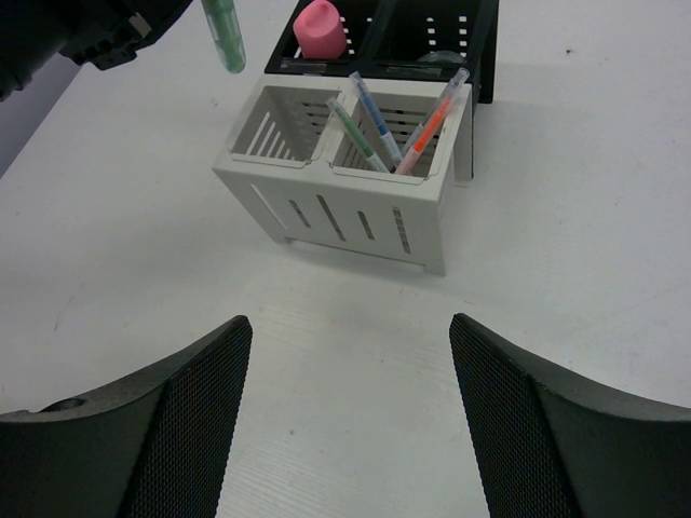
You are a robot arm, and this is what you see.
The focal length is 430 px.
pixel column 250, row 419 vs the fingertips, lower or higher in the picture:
Lower.
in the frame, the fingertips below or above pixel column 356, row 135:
Below.
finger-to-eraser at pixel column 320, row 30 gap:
30.1 cm.
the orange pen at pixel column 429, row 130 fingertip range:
21.5 cm.
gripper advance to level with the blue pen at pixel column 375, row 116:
22.7 cm.
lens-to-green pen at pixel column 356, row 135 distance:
32.5 cm.
